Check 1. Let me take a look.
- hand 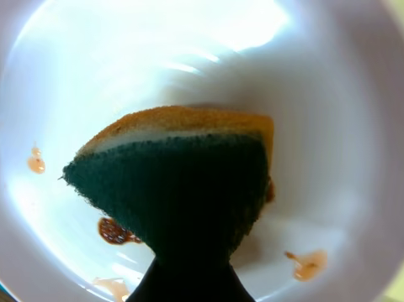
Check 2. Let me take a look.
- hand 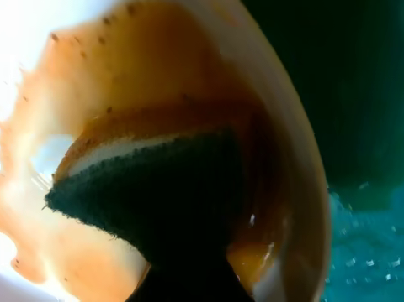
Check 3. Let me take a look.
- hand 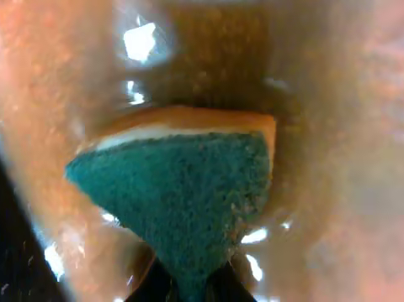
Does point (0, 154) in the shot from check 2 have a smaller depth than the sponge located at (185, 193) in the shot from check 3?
nope
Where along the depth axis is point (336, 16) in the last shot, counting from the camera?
0.07 meters
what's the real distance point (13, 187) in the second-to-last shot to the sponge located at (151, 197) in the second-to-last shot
0.08 meters
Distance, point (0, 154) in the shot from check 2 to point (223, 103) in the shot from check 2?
0.09 meters
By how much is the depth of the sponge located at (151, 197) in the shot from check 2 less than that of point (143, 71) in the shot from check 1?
0.04 meters
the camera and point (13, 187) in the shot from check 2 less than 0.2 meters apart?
yep
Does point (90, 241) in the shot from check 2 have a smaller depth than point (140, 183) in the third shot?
nope
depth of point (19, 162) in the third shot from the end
0.12 meters
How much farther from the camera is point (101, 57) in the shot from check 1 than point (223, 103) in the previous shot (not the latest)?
0.04 meters
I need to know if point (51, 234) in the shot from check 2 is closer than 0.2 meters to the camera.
yep
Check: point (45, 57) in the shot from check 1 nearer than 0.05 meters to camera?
nope
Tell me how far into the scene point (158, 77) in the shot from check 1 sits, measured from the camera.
0.11 meters
